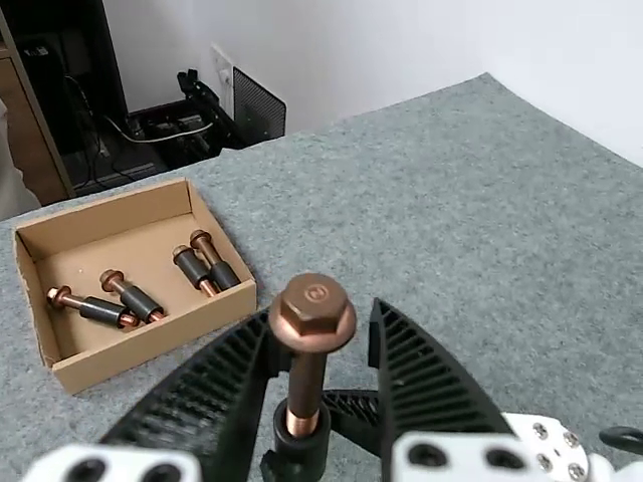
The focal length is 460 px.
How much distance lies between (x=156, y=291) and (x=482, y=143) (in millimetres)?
435

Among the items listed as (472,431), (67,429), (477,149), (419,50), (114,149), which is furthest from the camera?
(114,149)

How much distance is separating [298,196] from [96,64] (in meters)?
1.244

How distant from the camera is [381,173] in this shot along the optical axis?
0.548 meters

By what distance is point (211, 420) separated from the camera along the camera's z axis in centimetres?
8.7

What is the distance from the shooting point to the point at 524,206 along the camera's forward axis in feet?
1.639

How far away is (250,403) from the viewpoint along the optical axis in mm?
98

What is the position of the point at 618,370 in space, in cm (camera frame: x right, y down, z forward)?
(24.4, 10.5, 35.9)

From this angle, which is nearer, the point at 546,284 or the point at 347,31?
the point at 546,284

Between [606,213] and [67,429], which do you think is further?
[606,213]

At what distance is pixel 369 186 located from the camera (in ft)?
1.742

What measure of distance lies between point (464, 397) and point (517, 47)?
659mm

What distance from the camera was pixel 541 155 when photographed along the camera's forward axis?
0.566 metres

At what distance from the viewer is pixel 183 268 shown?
0.421 m

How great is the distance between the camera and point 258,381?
0.106 meters

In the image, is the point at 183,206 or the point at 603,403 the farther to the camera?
the point at 183,206

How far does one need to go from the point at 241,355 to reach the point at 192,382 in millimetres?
13

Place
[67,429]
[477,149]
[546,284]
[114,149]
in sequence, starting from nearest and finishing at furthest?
[67,429] < [546,284] < [477,149] < [114,149]

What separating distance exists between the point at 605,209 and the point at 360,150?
28.2 centimetres

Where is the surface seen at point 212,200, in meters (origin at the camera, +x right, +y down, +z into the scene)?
(-0.109, -0.041, 0.518)

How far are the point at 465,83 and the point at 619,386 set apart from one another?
0.499m

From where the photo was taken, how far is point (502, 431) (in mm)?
81

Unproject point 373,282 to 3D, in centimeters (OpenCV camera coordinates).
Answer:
(6.0, 4.3, 42.6)
